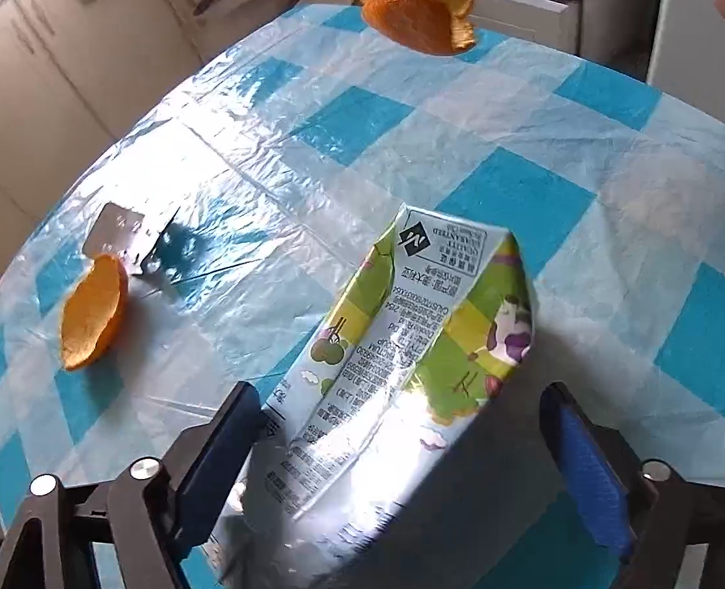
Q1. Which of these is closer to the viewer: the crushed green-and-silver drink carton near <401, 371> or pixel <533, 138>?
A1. the crushed green-and-silver drink carton near <401, 371>

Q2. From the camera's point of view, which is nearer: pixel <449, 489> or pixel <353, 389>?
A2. pixel <353, 389>

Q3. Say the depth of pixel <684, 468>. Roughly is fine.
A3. about 10 centimetres

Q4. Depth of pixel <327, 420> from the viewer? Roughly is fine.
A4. about 10 centimetres

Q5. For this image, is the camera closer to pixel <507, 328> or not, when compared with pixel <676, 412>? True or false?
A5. true

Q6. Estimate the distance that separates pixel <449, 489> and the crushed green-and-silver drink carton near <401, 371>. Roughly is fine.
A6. about 6 centimetres

